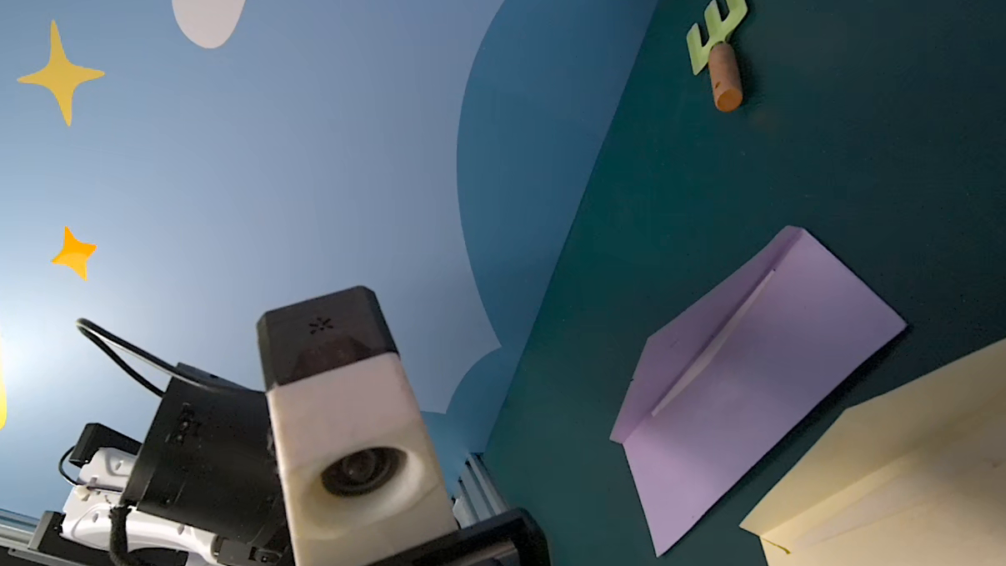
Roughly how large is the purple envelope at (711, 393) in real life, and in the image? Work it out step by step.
True size ≈ 21.0 cm
Edge pixels: (631, 469), (846, 267)
Apparent size = √((846 - 631)² + (469 - 267)²) = 295 px
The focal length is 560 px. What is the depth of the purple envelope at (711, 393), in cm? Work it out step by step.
Distance from the camera = focal length × true size / apparent size = 560 × 21.0 / 295 = 39.9 cm
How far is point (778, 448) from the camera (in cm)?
35.6
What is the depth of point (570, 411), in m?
0.61
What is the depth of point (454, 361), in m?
0.79
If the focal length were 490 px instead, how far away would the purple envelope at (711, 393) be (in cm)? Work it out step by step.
Distance from the camera = focal length × true size / apparent size = 490 × 21.0 / 295 = 34.9 cm
